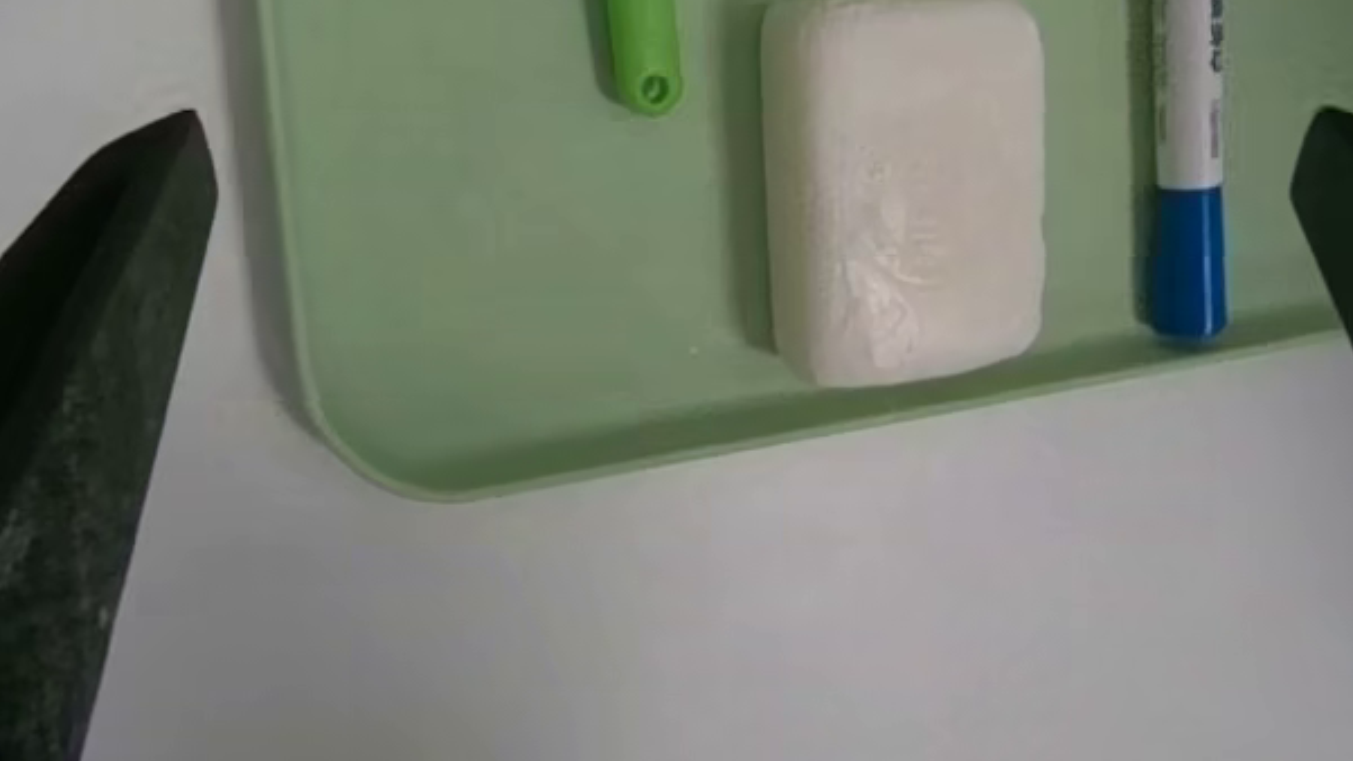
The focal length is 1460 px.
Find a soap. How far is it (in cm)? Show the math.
Location: (894, 70)
Opposite edges: (767, 193), (1043, 182)
Size in the image = √((1043 - 767)² + (193 - 182)²) = 276 px
Actual size ≈ 6.2 cm
Distance from the camera = focal length · actual size / size in the image = 1460 · 6.2 / 276 = 32.8 cm
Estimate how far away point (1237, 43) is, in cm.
36.9
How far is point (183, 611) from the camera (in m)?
0.310
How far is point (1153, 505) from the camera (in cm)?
38.5
